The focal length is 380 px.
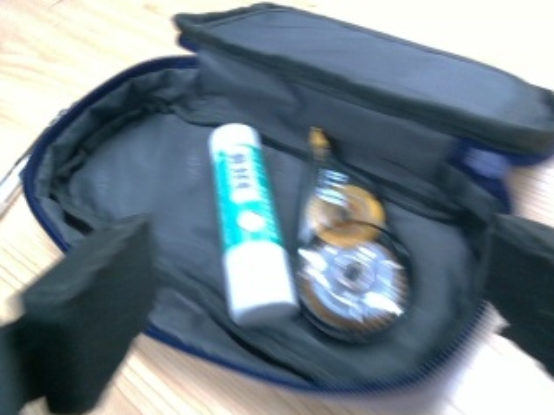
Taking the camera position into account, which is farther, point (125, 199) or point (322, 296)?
point (125, 199)

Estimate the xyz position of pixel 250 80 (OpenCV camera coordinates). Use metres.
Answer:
(-0.014, -0.069, 0.206)

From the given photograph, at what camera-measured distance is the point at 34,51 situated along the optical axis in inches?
12.71

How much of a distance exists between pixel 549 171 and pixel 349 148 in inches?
3.97

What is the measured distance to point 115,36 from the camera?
12.43 inches

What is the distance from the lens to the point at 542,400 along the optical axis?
0.136 metres

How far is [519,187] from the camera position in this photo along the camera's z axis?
183 millimetres

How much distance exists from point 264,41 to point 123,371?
0.178m

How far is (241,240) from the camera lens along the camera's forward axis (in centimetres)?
15.5

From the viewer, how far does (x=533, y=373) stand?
14.1 cm

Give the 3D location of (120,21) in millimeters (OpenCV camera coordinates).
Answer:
(-133, -158, 327)

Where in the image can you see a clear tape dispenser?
(350, 261)

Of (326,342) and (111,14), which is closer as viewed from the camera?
(326,342)

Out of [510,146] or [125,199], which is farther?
[125,199]

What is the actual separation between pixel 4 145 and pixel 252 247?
21.5cm

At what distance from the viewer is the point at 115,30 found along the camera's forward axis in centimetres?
32.0

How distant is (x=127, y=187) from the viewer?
0.674 ft

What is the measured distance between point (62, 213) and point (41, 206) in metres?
0.010
